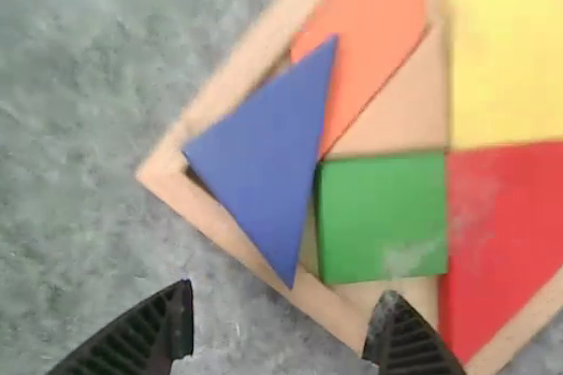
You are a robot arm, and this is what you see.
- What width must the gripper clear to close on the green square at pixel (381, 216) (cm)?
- roughly 3.6 centimeters
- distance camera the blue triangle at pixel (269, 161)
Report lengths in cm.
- It's about 12.8 centimeters away.
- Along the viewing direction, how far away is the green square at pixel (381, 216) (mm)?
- About 135 millimeters from the camera.
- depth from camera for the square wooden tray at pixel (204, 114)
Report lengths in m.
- 0.132 meters.
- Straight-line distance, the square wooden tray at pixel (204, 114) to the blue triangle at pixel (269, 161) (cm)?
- Straight line: 2.2 centimeters.
